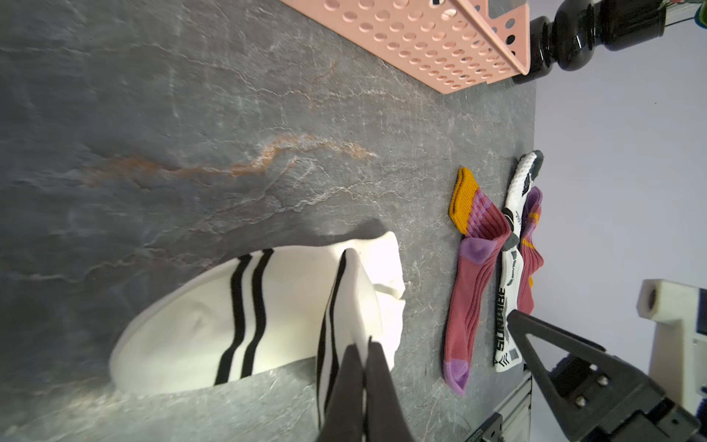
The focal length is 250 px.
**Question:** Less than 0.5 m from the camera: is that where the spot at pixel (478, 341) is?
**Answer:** Yes.

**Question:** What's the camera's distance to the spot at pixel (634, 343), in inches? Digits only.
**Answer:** 18.5

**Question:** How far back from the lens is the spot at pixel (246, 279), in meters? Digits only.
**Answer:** 0.137

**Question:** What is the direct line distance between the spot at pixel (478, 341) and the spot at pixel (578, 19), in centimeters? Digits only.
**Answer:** 48.2

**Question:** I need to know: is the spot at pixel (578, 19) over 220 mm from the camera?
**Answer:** Yes.

